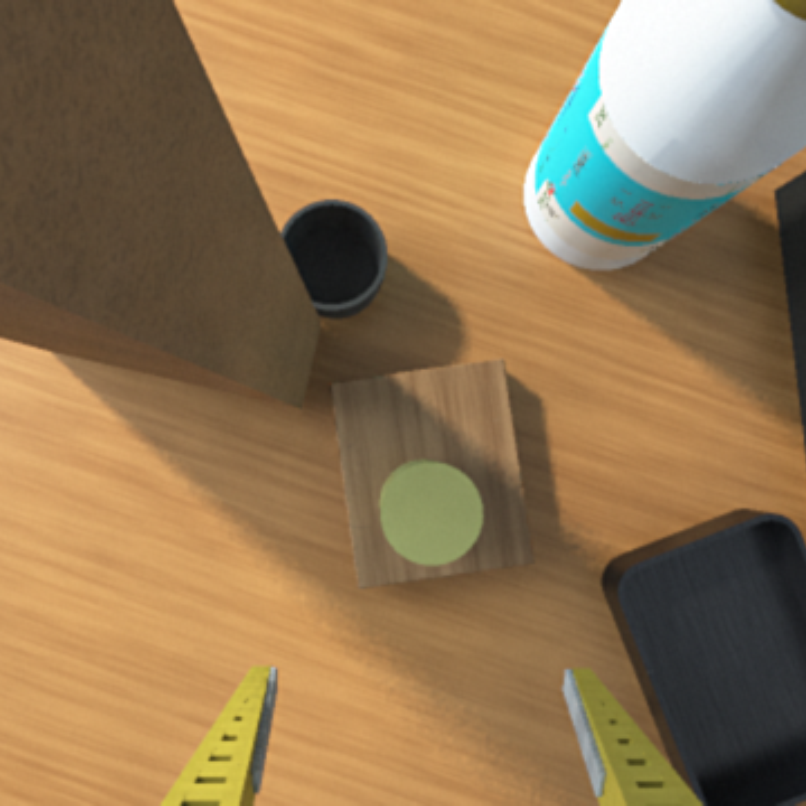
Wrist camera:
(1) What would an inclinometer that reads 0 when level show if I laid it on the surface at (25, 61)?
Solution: 90°
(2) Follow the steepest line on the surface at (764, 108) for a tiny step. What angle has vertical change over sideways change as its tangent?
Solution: 65°
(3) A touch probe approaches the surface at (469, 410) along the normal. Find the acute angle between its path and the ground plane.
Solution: 90°
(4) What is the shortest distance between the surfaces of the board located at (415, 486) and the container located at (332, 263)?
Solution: 2.1 centimetres
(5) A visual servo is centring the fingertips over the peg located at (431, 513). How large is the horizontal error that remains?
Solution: 3.5 centimetres
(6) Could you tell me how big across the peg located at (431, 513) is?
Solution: 2.8 centimetres
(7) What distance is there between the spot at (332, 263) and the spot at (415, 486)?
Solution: 8.8 centimetres
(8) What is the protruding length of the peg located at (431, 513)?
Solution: 3.0 centimetres
